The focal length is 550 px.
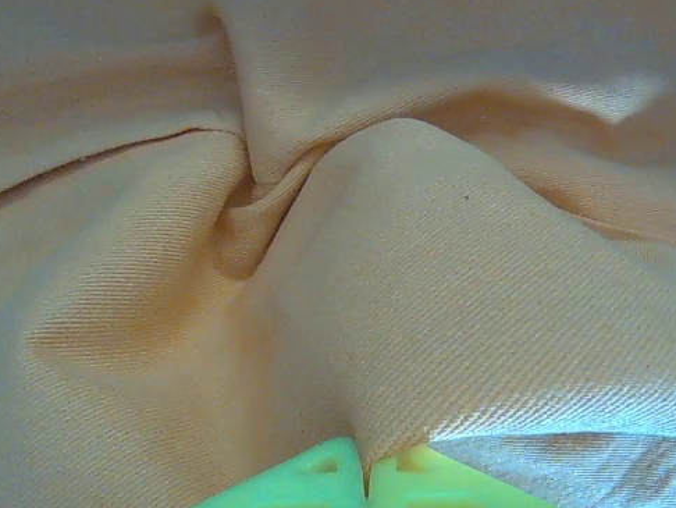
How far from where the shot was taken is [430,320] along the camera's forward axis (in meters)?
0.102

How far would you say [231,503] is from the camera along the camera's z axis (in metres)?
0.069

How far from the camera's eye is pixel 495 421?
8.9 centimetres

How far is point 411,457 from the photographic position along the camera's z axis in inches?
3.16

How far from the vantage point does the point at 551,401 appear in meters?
0.090

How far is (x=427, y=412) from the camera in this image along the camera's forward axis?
0.089m

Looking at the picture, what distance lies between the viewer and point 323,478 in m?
0.075

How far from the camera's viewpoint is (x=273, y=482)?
0.074 meters
